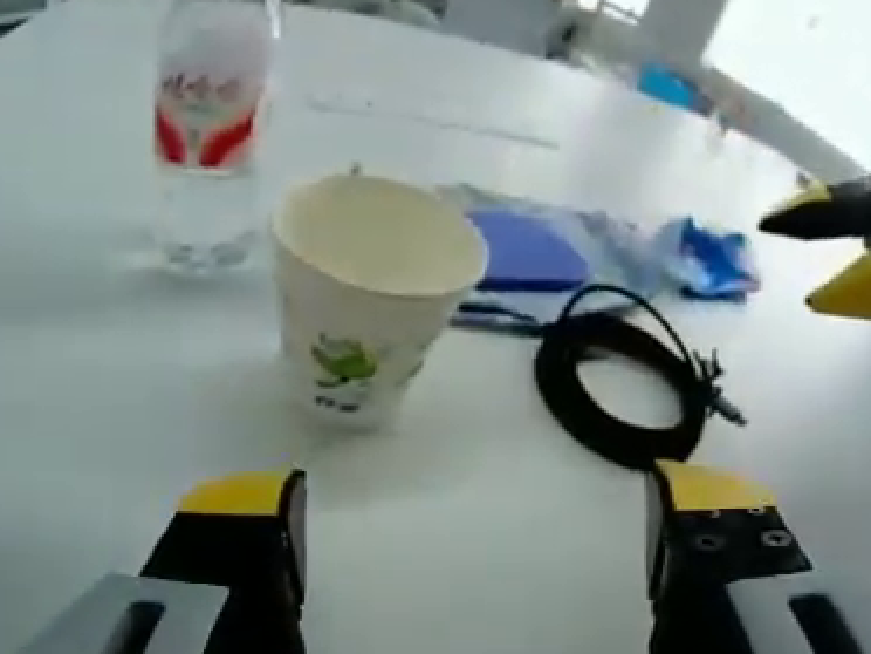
Turn the image a quarter turn anticlockwise: which of the small blue packet located at (698, 251) or the flat pale strip is then nearer the right-hand edge?
A: the small blue packet
B: the flat pale strip
A
If the true camera distance of the paper cup were mistakenly recorded as the distance of the flat pale strip, would the recorded value for the flat pale strip be too high or too low?
A: too low
B: too high
A
If a detector's box for the small blue packet located at (698, 251) landed squarely on the paper cup, is the box displaced to the left or right of where it belongs?
A: right
B: left
B
In a mirror-image copy of the picture, is the small blue packet located at (698, 251) farther right than the paper cup?
A: no
B: yes
A
